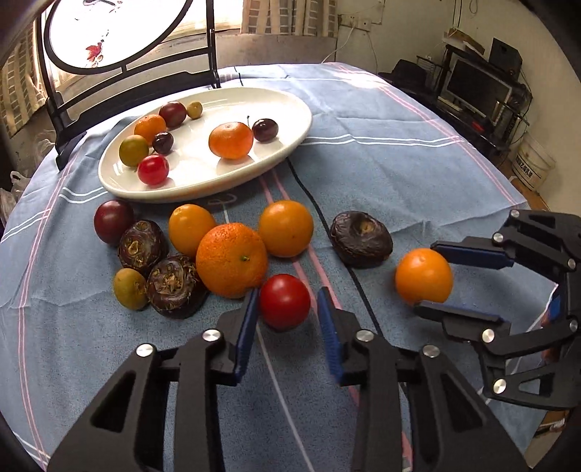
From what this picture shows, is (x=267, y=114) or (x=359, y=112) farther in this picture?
(x=359, y=112)

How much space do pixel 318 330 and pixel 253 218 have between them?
0.318 ft

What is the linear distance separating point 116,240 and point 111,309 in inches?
2.14

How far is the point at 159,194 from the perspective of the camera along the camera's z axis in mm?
141

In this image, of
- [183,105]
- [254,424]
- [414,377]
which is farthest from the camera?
[183,105]

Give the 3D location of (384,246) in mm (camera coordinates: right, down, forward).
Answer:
(65, 5, 139)

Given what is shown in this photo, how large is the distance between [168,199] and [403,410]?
0.21m

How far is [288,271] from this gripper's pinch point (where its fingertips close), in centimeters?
2.3

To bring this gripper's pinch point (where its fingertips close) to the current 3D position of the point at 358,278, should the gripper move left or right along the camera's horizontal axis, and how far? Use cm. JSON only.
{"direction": "right", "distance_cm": 5.0}

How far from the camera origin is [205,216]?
5.33 inches

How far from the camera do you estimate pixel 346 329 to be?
3.33 inches

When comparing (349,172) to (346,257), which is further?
(349,172)

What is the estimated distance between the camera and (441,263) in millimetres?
109

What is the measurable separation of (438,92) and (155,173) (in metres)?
1.66

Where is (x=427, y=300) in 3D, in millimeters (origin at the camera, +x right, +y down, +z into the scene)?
(77, 34, 101)

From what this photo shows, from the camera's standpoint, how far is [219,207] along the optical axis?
0.18 m

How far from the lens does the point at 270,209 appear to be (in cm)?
14.1

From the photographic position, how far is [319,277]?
148 mm

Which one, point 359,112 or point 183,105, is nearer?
point 183,105

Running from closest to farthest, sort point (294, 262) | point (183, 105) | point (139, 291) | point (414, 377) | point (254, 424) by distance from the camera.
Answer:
1. point (414, 377)
2. point (254, 424)
3. point (139, 291)
4. point (294, 262)
5. point (183, 105)

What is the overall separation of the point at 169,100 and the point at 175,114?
0.18 meters

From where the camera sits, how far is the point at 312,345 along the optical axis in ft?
0.39

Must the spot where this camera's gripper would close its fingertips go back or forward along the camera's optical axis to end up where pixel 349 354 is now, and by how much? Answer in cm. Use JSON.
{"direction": "back", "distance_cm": 5.9}

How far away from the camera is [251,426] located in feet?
0.29

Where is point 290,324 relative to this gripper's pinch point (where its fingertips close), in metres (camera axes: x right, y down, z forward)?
(0.002, 0.011, -0.016)

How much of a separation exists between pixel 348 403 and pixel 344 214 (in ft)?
0.41

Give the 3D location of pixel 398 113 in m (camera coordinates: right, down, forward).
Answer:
(0.210, -0.236, 0.335)
